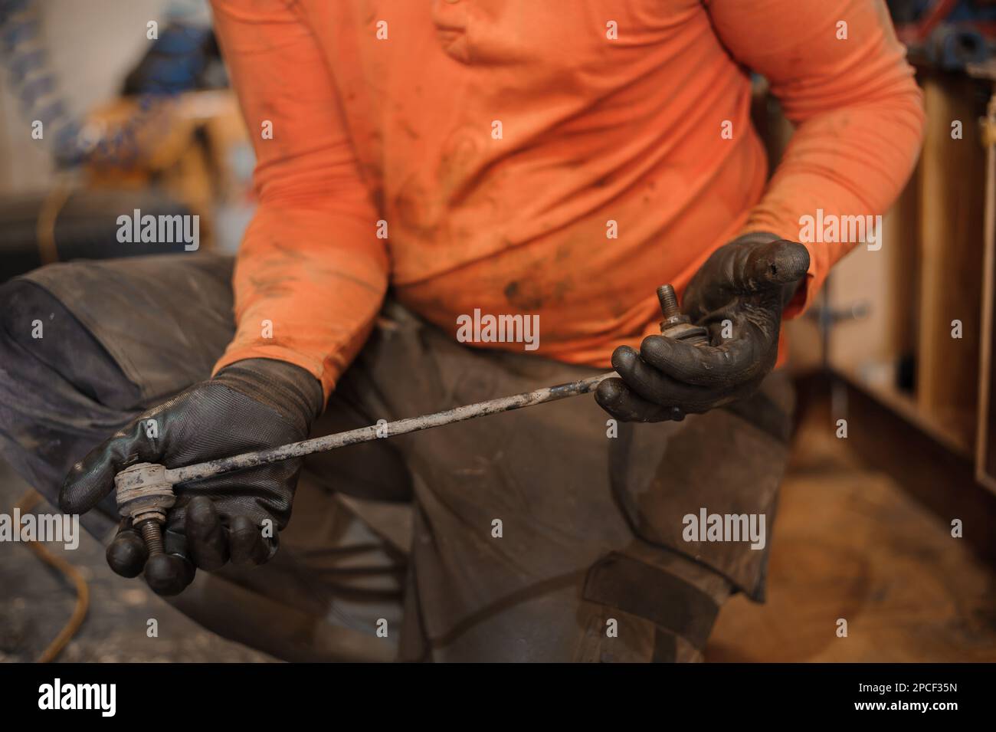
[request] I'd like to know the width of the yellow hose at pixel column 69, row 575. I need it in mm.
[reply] around 14 mm
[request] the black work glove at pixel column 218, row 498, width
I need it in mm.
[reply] around 125 mm
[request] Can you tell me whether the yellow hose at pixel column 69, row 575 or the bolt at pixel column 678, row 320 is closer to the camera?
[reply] the bolt
